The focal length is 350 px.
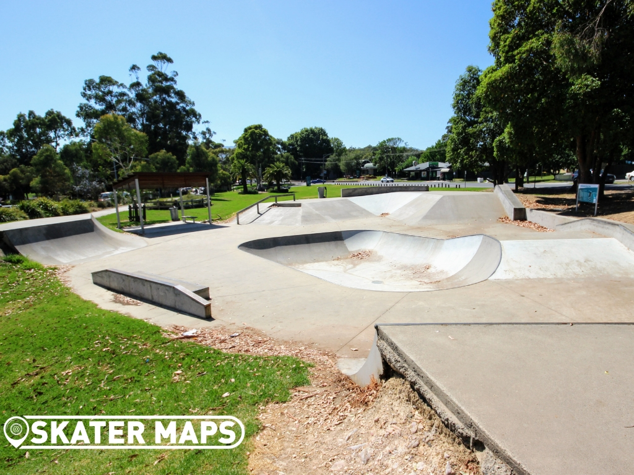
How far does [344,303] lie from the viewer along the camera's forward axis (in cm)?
834

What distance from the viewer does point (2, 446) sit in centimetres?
366

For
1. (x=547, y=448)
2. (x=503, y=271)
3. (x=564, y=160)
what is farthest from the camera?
(x=564, y=160)

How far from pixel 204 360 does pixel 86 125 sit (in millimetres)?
68022

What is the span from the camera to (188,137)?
66.8 meters

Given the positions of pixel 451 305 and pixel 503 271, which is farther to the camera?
pixel 503 271

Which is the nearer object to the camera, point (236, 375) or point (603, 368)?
point (603, 368)

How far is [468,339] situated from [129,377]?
180 inches

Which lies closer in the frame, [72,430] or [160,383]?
[72,430]

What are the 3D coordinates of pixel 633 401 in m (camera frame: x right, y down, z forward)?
(2.68, 1.39, 2.99)

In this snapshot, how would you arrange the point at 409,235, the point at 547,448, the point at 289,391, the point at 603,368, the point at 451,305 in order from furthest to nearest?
the point at 409,235 → the point at 451,305 → the point at 289,391 → the point at 603,368 → the point at 547,448

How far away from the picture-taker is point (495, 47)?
60.2 feet

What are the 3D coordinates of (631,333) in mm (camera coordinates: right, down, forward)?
(3900, 1187, 4398)

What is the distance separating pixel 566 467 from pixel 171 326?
265 inches

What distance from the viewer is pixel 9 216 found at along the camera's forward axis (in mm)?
17703

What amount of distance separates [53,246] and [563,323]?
1695cm

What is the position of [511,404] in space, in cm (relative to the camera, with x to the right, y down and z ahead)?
(159, 137, 291)

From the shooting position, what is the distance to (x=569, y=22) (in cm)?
1488

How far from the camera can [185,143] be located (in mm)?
65312

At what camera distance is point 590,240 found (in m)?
10.4

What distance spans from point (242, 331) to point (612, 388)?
5.63 m

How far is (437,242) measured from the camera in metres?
14.2

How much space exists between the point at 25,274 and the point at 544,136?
70.0 ft
